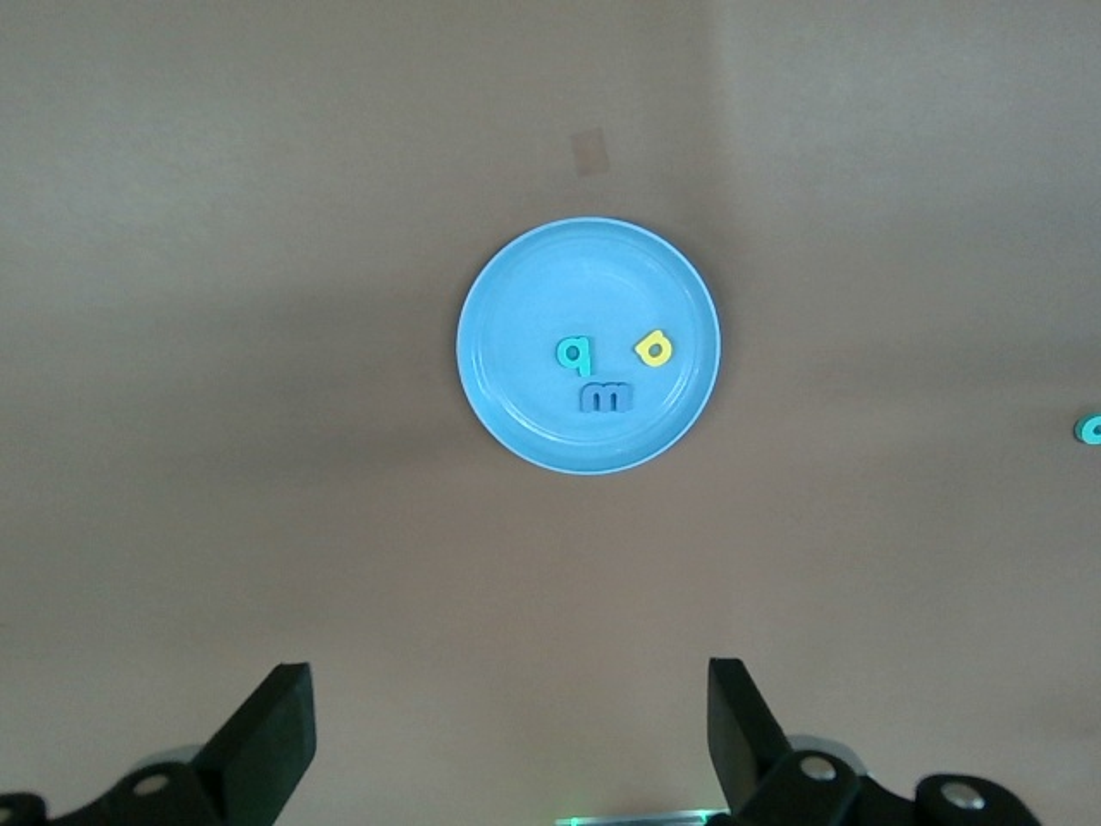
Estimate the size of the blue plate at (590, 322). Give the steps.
Physical span ≈ 19.8 cm
Edge pixels: (458, 345), (719, 345)
Span in pixels = 719 - 458 = 261 px
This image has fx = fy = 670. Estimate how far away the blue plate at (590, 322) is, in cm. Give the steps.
Distance from the camera = focal length * physical span / span in pixels = 670 * 19.8 / 261 = 50.8 cm
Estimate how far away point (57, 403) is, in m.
0.547
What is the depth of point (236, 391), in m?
0.542
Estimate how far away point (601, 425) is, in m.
0.541
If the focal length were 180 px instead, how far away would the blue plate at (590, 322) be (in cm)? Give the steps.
Distance from the camera = focal length * physical span / span in pixels = 180 * 19.8 / 261 = 13.7 cm
